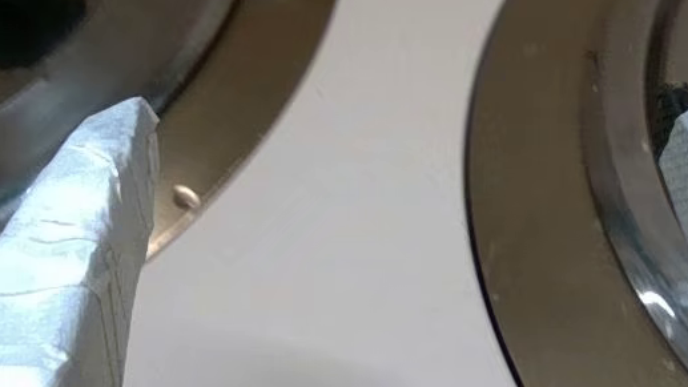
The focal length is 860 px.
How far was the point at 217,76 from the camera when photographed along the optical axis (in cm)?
27.2

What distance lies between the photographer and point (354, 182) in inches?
9.29

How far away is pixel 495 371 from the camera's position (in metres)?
0.20

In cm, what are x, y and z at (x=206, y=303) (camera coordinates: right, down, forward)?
(-3.5, 2.8, 22.1)

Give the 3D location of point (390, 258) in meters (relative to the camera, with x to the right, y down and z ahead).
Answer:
(0.012, 0.016, 0.218)

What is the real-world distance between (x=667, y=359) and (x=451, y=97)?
0.10m

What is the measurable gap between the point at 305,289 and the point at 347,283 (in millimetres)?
11

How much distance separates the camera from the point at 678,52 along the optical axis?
0.23 metres

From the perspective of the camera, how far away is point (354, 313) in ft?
0.69

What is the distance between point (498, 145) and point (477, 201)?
0.74 inches

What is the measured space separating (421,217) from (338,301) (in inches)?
1.24

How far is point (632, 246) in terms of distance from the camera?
0.20m

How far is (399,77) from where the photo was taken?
25.6 centimetres

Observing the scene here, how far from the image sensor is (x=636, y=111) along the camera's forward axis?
0.22 m

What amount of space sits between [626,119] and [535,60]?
35 millimetres

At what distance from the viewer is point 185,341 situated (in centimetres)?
21.5

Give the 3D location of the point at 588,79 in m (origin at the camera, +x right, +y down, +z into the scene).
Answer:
(0.066, -0.031, 0.232)

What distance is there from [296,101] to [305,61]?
0.053 feet
